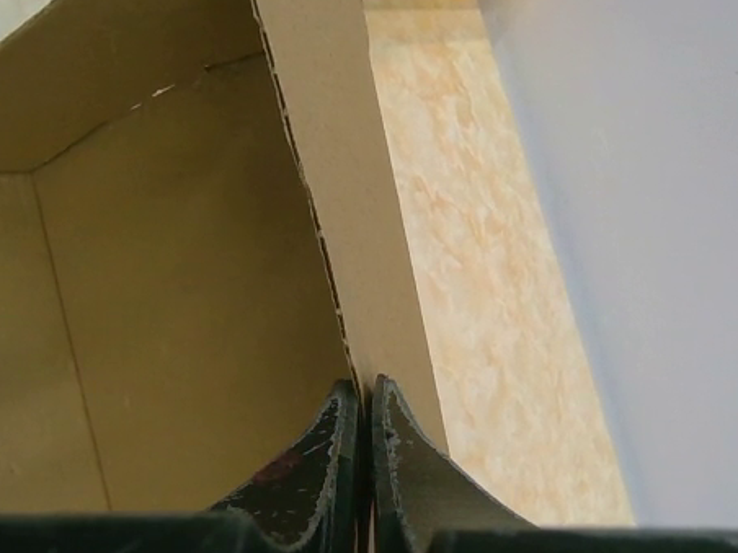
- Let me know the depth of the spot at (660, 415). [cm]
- The spot at (660, 415) is at a depth of 62.3 centimetres.
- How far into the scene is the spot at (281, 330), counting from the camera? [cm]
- From the viewpoint of this photo, the spot at (281, 330) is 21.6 centimetres away.
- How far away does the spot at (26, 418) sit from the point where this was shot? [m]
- In this image, the depth of the spot at (26, 418) is roughly 0.265 metres.
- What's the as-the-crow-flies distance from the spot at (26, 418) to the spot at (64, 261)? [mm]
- The spot at (26, 418) and the spot at (64, 261) are 67 millimetres apart.
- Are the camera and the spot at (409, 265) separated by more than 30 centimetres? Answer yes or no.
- No
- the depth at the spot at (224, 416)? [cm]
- In camera coordinates, the spot at (224, 416) has a depth of 23.6 centimetres.
